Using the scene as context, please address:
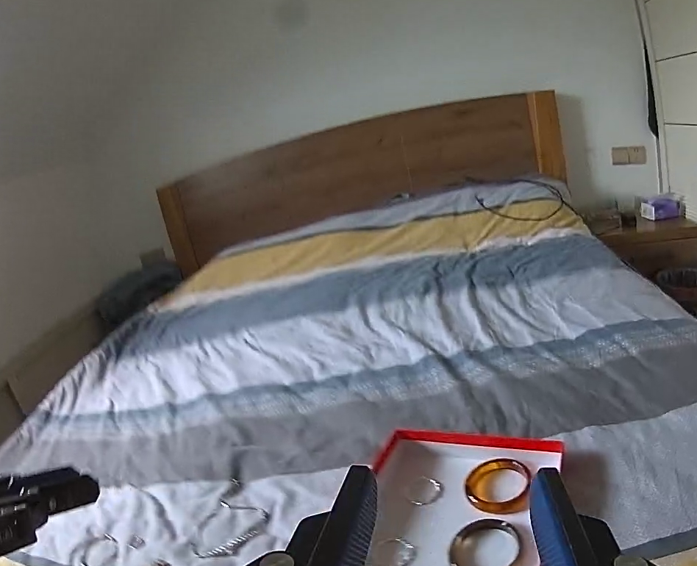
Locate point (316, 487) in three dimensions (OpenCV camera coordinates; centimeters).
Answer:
(-4.8, 25.0, 52.5)

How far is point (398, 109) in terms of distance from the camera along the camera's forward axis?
73.27 inches

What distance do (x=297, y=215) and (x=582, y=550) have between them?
1993 mm

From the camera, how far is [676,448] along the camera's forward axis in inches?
14.77

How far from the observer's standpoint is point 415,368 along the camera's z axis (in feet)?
2.415

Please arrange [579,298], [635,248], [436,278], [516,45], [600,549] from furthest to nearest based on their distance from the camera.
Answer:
[516,45] > [635,248] > [436,278] > [579,298] > [600,549]

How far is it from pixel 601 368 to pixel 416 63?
1627 millimetres

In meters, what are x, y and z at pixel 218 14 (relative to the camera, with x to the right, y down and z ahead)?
(-0.698, -1.312, 1.872)

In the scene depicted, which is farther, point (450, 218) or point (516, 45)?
point (516, 45)

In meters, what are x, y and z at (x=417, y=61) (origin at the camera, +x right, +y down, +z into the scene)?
(0.241, -0.967, 1.786)

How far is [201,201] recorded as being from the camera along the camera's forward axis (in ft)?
6.854

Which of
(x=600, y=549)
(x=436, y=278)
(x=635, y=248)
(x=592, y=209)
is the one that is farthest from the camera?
(x=592, y=209)

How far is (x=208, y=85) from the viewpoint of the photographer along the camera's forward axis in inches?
77.78

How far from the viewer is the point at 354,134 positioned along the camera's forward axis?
187.5cm

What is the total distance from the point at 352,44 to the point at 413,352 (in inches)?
61.71

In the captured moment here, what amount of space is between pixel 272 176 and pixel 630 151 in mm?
1602

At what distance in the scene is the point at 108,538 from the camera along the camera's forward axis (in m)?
0.524

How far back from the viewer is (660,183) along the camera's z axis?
1708 mm

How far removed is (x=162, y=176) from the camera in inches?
84.27

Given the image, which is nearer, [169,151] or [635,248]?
[635,248]

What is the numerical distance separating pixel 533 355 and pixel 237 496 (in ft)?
1.622

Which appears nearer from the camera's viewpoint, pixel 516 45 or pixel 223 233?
pixel 516 45

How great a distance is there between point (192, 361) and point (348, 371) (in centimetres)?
48.5
